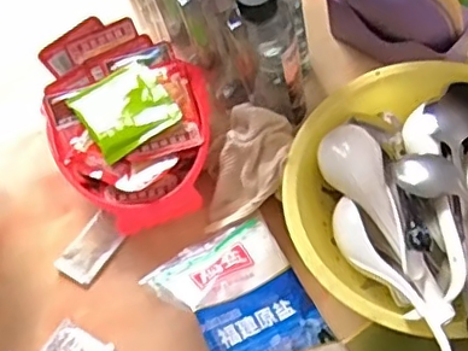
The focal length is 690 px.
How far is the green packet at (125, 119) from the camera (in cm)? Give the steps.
Edges: (88, 133), (164, 84)
Real span ~ 8.3 cm
Span in the image = sqrt((164 - 88)**2 + (133 - 84)**2) = 90 px
Depth = focal length * real span / span in the image = 690 * 8.3 / 90 = 63.6 cm
